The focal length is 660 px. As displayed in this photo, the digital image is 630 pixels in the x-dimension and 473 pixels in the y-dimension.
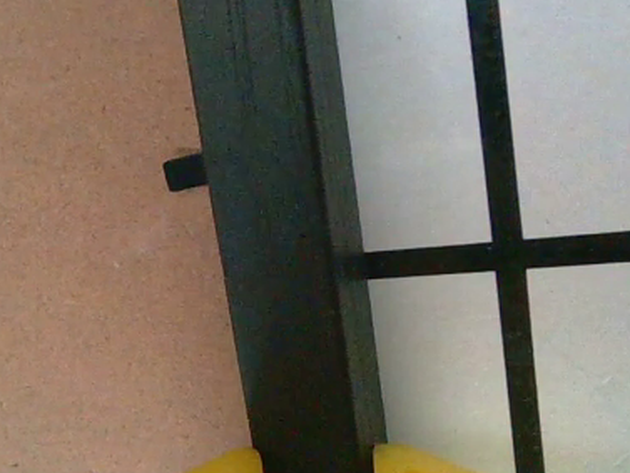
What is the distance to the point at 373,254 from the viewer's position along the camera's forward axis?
0.306 ft

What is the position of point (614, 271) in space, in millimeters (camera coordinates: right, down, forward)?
(38, 4, 84)

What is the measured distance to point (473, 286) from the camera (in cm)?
9.0

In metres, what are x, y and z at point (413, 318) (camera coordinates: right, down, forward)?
(0.014, 0.012, 0.093)

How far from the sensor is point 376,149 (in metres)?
0.09

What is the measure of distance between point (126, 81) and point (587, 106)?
0.210 feet

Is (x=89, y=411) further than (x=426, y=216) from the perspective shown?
Yes

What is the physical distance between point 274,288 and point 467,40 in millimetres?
39

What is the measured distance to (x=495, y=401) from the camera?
0.09m

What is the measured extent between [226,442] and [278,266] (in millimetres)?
41

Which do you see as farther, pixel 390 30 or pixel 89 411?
pixel 89 411

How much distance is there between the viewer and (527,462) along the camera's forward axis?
3.66 inches

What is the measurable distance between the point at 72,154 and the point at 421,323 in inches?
2.35

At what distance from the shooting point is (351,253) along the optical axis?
85mm

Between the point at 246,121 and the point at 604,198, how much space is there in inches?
1.78

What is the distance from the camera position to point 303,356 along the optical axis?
0.08m

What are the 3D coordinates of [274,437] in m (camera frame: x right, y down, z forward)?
(-0.005, 0.025, 0.081)

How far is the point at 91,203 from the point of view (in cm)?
10.4

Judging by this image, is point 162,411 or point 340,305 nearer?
point 340,305

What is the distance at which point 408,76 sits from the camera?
8.7cm
